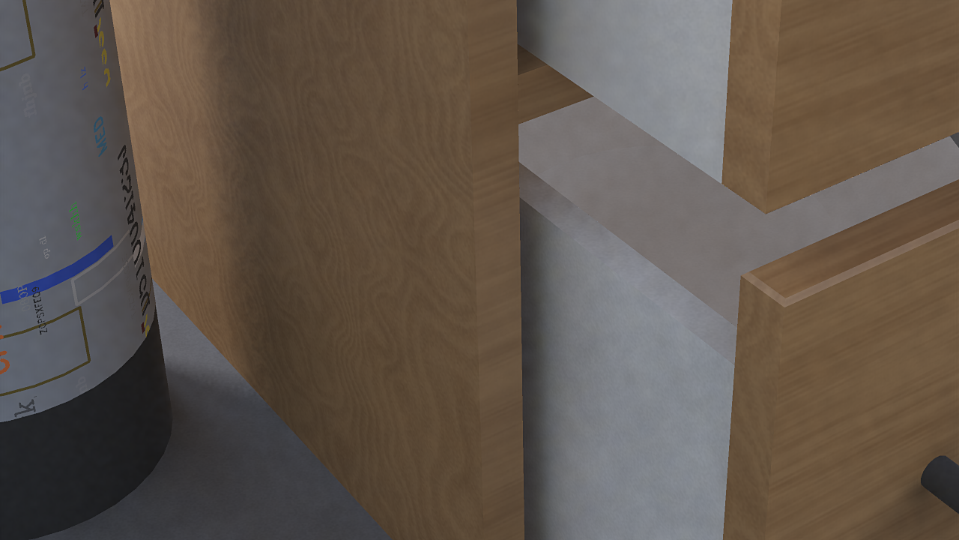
- Which one is farther, camera-wise: pixel x=0, y=454 or pixel x=681, y=508?
- Pixel x=0, y=454
- Given pixel x=131, y=130 and pixel x=434, y=70, return the one closer to the camera.
- Pixel x=434, y=70
- What distance is pixel x=127, y=111 from the camera at in mm?
- 555 mm
- need distance pixel x=434, y=70 to pixel x=681, y=508
Report lengths in mm.
- 105 mm
- Could you check if pixel x=683, y=418 is closer to the camera than 200 mm? (yes/no)
- No
- Is pixel x=718, y=424 less than 170 mm away from where the picture was taken? (yes/no)
- No
- Find the distance between pixel x=718, y=424 and pixel x=0, y=454. Report lengths in mm.
- 197 mm
